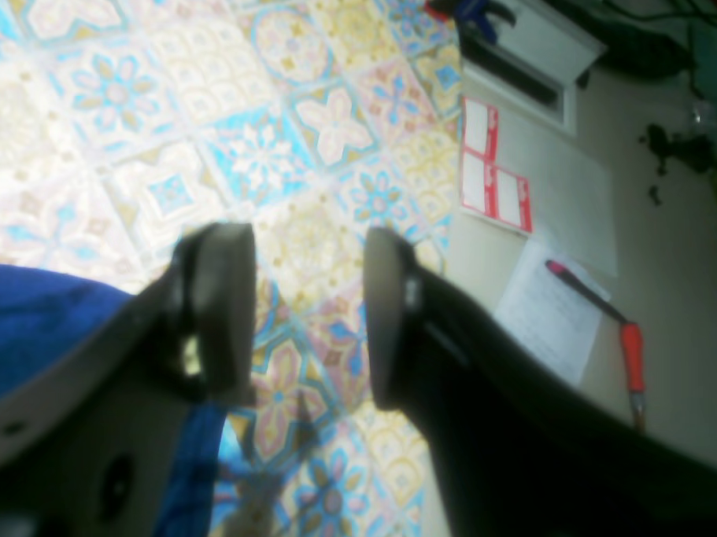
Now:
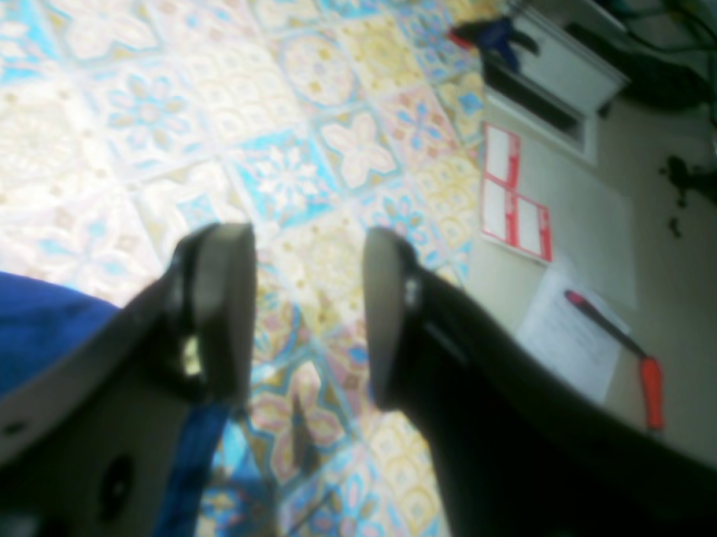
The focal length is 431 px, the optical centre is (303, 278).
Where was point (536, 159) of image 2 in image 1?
[515, 131]
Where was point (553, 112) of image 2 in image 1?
[531, 84]
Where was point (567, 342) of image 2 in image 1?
[549, 312]
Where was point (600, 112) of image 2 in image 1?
[579, 82]
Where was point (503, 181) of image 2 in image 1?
[481, 153]
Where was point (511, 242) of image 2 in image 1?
[490, 214]
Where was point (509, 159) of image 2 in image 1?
[488, 131]
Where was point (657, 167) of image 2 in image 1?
[637, 136]
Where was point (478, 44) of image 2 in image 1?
[454, 16]
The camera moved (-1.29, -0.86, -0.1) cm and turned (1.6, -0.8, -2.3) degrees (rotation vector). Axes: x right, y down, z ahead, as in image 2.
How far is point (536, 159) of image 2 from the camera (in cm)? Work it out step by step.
Match in image 1: (515, 131)
Lens distortion: small
Without the rotation = (515, 131) rotated by (-1.6, 0.8, 2.3) degrees = (526, 152)
Parallax in x = 526 − 536 = -10 px
Pixels from centre = 526 − 303 = 223 px
Depth = (focal length × move right − pixels from centre × move ahead) / parallax = (431 × (-1.29) − 223 × (-0.1)) / (-10) = (-555.99 − (-22.3)) / (-10) = -533.69 / (-10) = 53.4 cm
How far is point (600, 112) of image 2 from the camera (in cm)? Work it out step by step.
Match in image 1: (579, 82)
Lens distortion: small
Without the rotation = (579, 82) rotated by (-1.6, 0.8, 2.3) degrees = (592, 106)
Parallax in x = 592 − 600 = -8 px, too small to triangulate
Depth by eye ≈ 63.4 cm
